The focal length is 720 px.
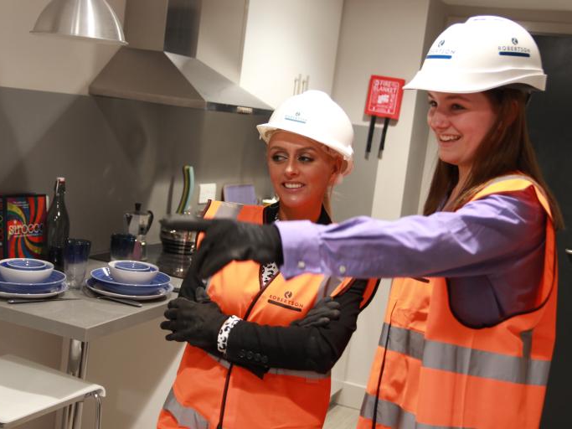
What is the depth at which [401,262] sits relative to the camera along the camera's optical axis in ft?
3.35

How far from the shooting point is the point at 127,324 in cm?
207

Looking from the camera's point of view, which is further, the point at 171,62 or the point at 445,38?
the point at 171,62

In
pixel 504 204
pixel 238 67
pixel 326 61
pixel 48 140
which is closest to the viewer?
pixel 504 204

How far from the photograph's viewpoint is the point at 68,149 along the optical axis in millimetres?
2537

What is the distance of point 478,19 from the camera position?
4.40 feet

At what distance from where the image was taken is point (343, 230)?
1019 millimetres

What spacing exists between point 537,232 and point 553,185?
2.87 metres

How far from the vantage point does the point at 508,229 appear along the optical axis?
1121 millimetres

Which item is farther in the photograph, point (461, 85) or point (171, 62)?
point (171, 62)

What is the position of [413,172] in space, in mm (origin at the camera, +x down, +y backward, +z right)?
(-239, -4080, 719)

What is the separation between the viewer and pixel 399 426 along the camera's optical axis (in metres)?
1.43

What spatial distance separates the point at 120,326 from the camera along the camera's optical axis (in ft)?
6.65

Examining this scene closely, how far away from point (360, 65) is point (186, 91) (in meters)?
1.73

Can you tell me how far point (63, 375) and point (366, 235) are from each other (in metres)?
1.32

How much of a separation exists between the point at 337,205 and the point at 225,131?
2.86ft

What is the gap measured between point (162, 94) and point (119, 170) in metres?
0.46

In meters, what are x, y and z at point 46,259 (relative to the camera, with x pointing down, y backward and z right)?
(0.15, -2.44, -0.81)

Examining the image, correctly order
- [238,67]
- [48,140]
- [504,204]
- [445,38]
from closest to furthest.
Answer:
[504,204], [445,38], [48,140], [238,67]

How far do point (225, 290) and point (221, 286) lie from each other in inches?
0.5

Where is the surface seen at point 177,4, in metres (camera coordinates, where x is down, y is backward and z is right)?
(-0.76, -2.60, -0.39)

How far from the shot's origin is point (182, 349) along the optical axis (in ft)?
9.37
